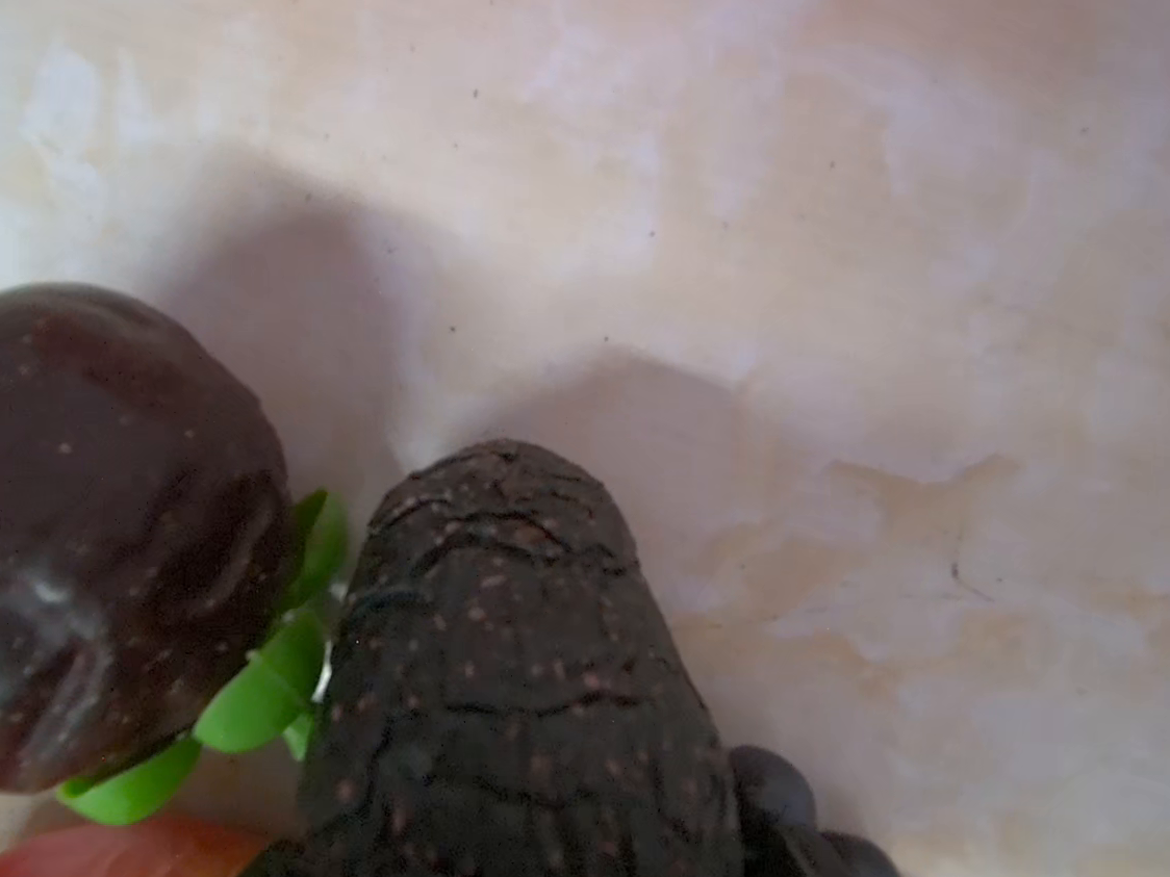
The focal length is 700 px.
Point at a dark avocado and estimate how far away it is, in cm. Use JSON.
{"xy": [518, 875], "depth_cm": 6.7}
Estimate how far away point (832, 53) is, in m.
0.110
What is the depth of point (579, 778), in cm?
7.0
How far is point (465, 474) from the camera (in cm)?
9.4
